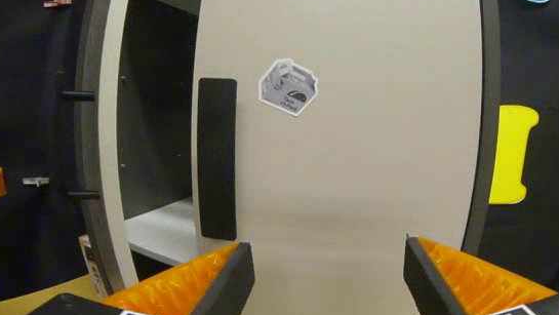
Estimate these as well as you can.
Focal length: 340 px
the spot at pixel (x=551, y=107) range from camera (inches): 26.5
the spot at pixel (x=522, y=6) observed depth (inches): 25.1
distance from camera to the spot at pixel (x=74, y=210) (inches): 31.1
